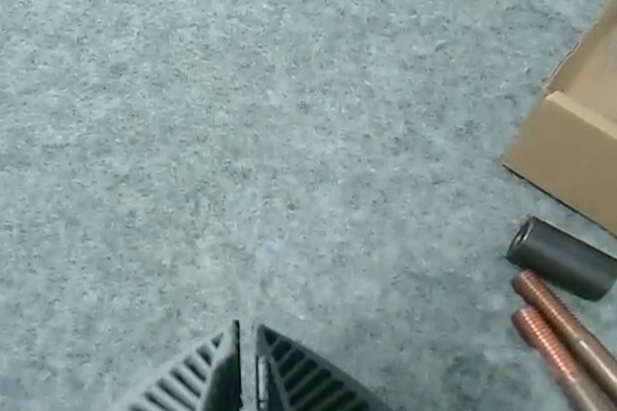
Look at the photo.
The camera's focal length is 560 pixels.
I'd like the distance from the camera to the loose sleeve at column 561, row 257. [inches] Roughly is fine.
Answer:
7
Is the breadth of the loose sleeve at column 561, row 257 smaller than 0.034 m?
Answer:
yes
